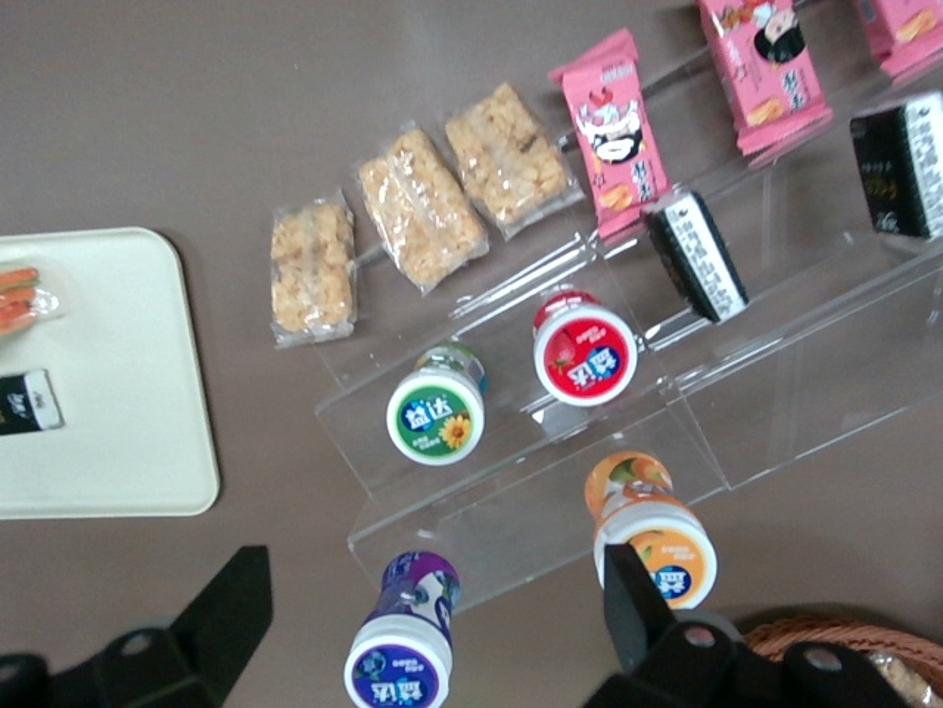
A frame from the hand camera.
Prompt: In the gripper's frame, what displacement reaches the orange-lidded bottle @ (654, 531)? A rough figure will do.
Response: Right: 9 cm, down: 4 cm, forward: 10 cm.

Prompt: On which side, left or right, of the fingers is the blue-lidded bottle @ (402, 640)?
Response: Left.

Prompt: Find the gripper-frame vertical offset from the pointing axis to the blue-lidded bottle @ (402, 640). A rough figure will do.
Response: Down: 11 cm.

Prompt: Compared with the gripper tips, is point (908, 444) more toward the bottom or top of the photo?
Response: Top.

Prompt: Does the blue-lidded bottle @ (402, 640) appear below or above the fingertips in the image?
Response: Below.

